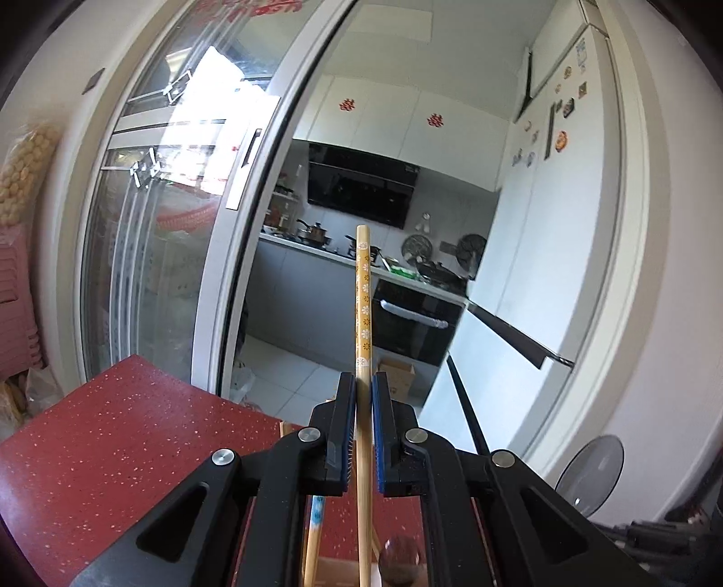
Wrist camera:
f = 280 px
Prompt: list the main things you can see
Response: A black gripper, a patterned wooden stick, a speckled table, a sliding glass door, a white fridge with magnets, kitchen cabinets, a range hood, pots and pans on the counter, and a cardboard box on the floor.

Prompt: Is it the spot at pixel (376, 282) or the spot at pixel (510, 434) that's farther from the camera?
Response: The spot at pixel (376, 282)

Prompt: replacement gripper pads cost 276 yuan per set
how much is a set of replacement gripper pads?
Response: 276 yuan

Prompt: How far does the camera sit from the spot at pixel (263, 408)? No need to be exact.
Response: 129 centimeters

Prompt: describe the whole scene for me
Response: A black two-jaw gripper is holding a thin wooden stick upright next to a speckled table. Behind it, an open sliding glass door leads into a kitchen with white upper cabinets, a black range hood, pans on the counter and a tall white fridge covered in magnets.

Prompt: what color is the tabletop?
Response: The tabletop is dark red with small light speckles.

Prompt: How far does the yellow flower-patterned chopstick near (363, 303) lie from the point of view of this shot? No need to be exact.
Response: 14 centimeters

